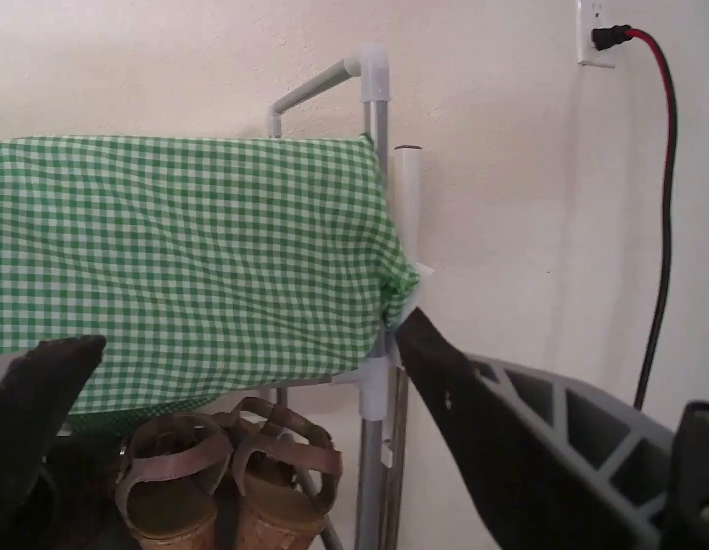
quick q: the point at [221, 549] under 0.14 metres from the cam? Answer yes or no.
No.
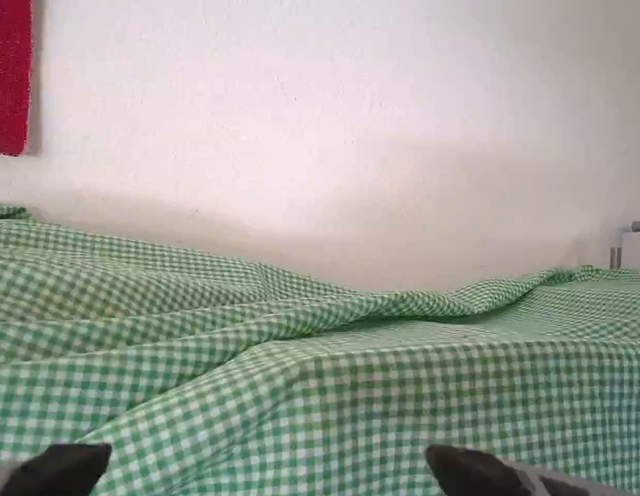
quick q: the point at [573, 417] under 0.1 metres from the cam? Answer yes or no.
No.
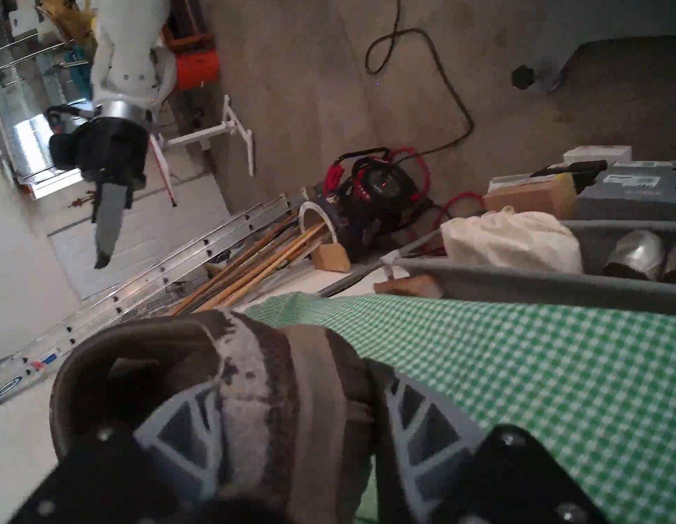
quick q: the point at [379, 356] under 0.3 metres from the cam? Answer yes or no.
Yes.
